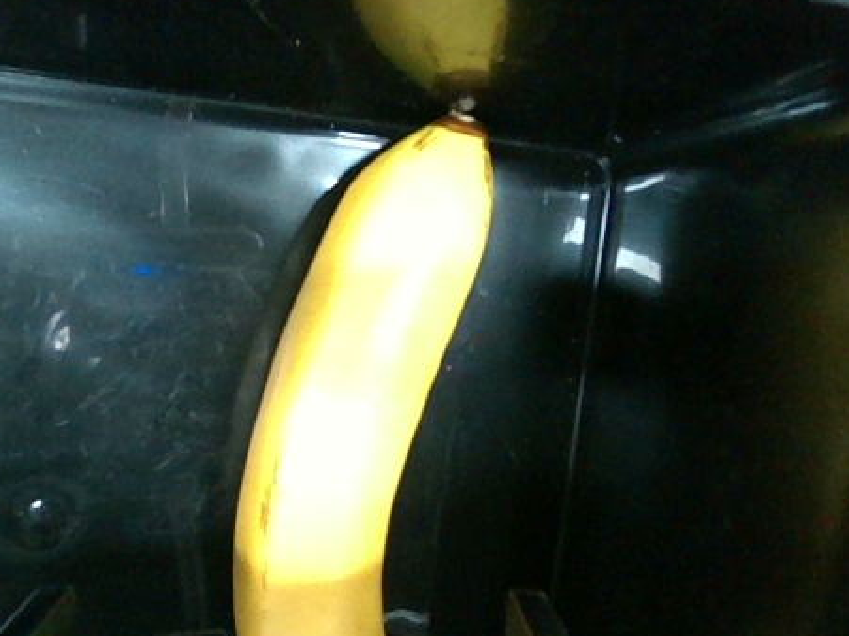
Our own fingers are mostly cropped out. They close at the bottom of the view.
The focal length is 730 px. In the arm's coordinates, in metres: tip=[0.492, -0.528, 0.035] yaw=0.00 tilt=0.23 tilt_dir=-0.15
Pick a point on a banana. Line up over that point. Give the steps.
Banana: pixel (341, 463)
Going straight down, the gripper lands at: (289, 625)
Error right in the picture ≈ 0.013 m
Error up in the picture ≈ 0.038 m
Picture right, in the arm's axes = (cos(yaw), sin(yaw)) = (cos(0.00), sin(0.00)) = (1.000, 0.000)
Picture up, in the arm's axes = (-sin(yaw), cos(yaw)) = (0.000, 1.000)
Move = error right × picture right + error up × picture up = 0.013 × (1.000, 0.000) + 0.038 × (0.000, 1.000) = (0.013, 0.038) m
Target = tip + move = (0.492, -0.528) + (0.013, 0.038) = (0.505, -0.490) m
Length of the move = √(0.013² + 0.038²) = 0.040 m
Lined up before moving (within 0.02 m)? 0.040 ≥ 0.02, so no
